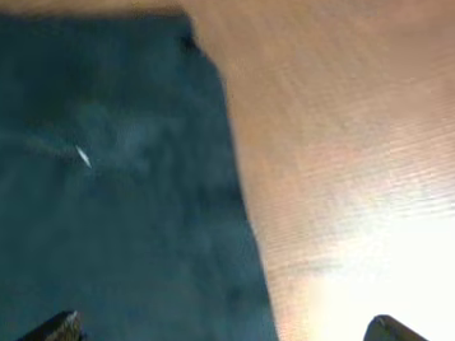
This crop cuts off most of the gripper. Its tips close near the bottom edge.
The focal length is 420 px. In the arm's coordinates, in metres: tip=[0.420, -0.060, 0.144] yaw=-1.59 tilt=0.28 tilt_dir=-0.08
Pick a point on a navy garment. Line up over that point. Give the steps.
Navy garment: at (29, 191)
Where the gripper would land: (219, 203)
Gap right in the picture: about -0.112 m
Gap up in the picture: about 0.007 m
Picture right, in the arm's axes = (cos(yaw), sin(yaw)) = (cos(-1.59), sin(-1.59)) = (-0.019, -1.000)
Picture up, in the arm's axes = (-sin(yaw), cos(yaw)) = (1.000, -0.019)
Move = gap right * picture right + gap up * picture up = -0.112 * (-0.019, -1.000) + 0.007 * (1.000, -0.019) = (0.009, 0.112) m
New position = tip + move = (0.420, -0.060) + (0.009, 0.112) = (0.429, 0.052) m
Length of the move = sqrt(0.009^2 + 0.112^2) = 0.112 m
Lined up before moving (within 0.02 m)? 0.112 >= 0.02, so no
